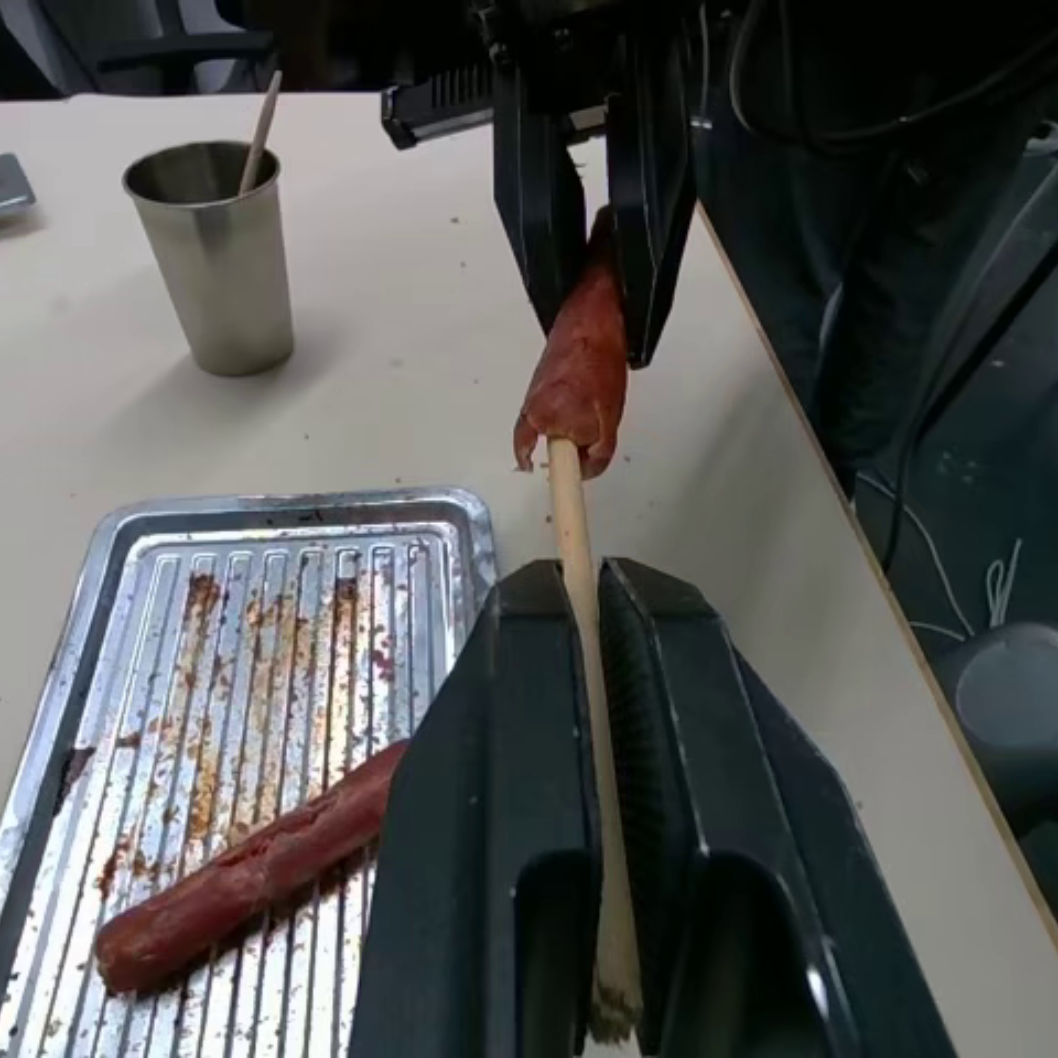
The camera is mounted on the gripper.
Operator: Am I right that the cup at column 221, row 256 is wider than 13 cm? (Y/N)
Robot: N
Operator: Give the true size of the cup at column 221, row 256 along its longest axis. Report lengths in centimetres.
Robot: Somewhere around 9.9 cm.
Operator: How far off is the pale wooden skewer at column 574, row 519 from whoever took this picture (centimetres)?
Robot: The pale wooden skewer at column 574, row 519 sits about 11.0 cm away.
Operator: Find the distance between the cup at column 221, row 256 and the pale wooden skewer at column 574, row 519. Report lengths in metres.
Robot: They're about 0.298 m apart.
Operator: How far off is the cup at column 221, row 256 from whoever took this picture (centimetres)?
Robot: 35.5 cm.
